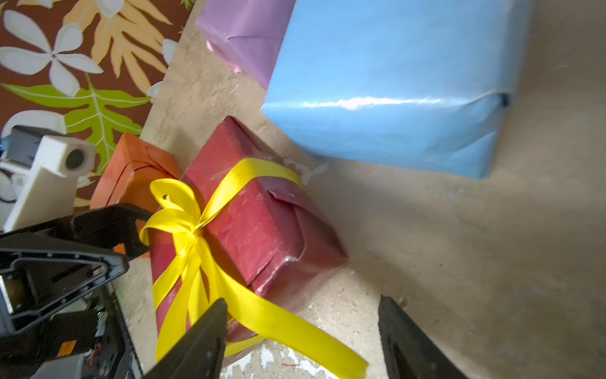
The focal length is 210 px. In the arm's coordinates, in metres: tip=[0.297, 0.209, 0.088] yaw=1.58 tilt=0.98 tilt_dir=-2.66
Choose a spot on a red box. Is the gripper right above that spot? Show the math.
Red box: pixel (270, 236)
Going straight down, the gripper lands at: (362, 297)
Error right in the image ≈ -0.022 m
Error up in the image ≈ 0.032 m
Image right, in the arm's axes = (cos(yaw), sin(yaw)) = (cos(1.58), sin(1.58)) = (-0.009, 1.000)
Image up, in the arm's axes = (-sin(yaw), cos(yaw)) = (-1.000, -0.009)
Move = error right × image right + error up × image up = -0.022 × (-0.009, 1.000) + 0.032 × (-1.000, -0.009) = (-0.032, -0.022) m
New position = tip + move = (0.297, 0.209) + (-0.032, -0.022) = (0.265, 0.187) m
Length of the move = √((-0.032)² + (-0.022)²) = 0.039 m
Lined up (within 0.02 m)? 0.039 ≥ 0.02, so no
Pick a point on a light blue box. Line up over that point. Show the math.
Light blue box: pixel (394, 82)
Going straight down, the gripper lands at: (362, 297)
Error right in the image ≈ 0.052 m
Error up in the image ≈ 0.091 m
Image right, in the arm's axes = (cos(yaw), sin(yaw)) = (cos(1.58), sin(1.58)) = (-0.009, 1.000)
Image up, in the arm's axes = (-sin(yaw), cos(yaw)) = (-1.000, -0.009)
Move = error right × image right + error up × image up = 0.052 × (-0.009, 1.000) + 0.091 × (-1.000, -0.009) = (-0.091, 0.051) m
New position = tip + move = (0.297, 0.209) + (-0.091, 0.051) = (0.206, 0.260) m
Length of the move = √((-0.091)² + 0.051²) = 0.104 m
Lined up before the move (within 0.02 m)? 0.104 ≥ 0.02, so no
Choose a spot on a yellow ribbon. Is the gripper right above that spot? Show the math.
Yellow ribbon: pixel (274, 324)
Going straight down, the gripper lands at: (362, 297)
Error right in the image ≈ -0.020 m
Error up in the image ≈ -0.008 m
Image right, in the arm's axes = (cos(yaw), sin(yaw)) = (cos(1.58), sin(1.58)) = (-0.009, 1.000)
Image up, in the arm's axes = (-sin(yaw), cos(yaw)) = (-1.000, -0.009)
Move = error right × image right + error up × image up = -0.020 × (-0.009, 1.000) + (-0.008) × (-1.000, -0.009) = (0.008, -0.020) m
New position = tip + move = (0.297, 0.209) + (0.008, -0.020) = (0.305, 0.189) m
Length of the move = √(0.008² + (-0.020)²) = 0.022 m
Lined up (within 0.02 m)? 0.022 ≥ 0.02, so no
